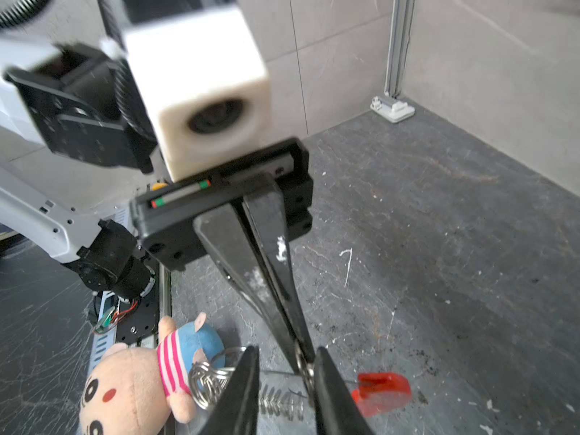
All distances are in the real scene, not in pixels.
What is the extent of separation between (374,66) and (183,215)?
765 mm

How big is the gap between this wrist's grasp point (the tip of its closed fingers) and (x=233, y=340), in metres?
0.321

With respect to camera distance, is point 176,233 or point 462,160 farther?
point 462,160

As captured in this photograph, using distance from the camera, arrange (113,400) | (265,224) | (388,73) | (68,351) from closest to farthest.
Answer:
(265,224)
(113,400)
(68,351)
(388,73)

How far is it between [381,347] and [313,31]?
644 mm

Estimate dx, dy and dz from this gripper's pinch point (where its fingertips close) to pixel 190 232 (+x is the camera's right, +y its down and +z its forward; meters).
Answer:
(-0.050, -0.043, 0.032)

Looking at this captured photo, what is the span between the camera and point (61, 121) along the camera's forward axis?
168mm

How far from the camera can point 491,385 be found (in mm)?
290

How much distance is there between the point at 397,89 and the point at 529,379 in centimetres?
69.9

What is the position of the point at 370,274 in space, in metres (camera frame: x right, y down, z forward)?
(0.130, 0.087, 0.398)

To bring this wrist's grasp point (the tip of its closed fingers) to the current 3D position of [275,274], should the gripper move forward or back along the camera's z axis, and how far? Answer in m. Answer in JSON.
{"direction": "forward", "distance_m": 0.020}

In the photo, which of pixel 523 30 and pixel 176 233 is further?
pixel 523 30

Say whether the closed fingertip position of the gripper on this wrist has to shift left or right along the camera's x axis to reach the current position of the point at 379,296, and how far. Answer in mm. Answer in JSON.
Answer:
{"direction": "right", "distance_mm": 138}

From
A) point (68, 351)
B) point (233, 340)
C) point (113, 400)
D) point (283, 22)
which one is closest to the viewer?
point (113, 400)

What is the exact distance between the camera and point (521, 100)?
463 mm

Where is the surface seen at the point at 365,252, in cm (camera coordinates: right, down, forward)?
(13.0, 5.7, 42.5)

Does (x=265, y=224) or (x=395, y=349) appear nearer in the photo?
(x=265, y=224)

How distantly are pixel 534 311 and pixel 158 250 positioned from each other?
45.0 cm

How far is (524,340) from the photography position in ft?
1.015

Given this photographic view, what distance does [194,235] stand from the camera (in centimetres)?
12.9

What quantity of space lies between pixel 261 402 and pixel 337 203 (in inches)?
15.71

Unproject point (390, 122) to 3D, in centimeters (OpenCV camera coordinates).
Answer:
(26.0, -23.3, 64.1)

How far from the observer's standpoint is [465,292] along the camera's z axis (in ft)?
1.167

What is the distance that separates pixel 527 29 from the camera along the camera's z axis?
1.391 ft

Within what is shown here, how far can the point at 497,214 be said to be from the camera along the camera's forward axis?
0.423 m

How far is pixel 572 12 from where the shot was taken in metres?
0.370

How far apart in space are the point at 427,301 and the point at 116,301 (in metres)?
0.532
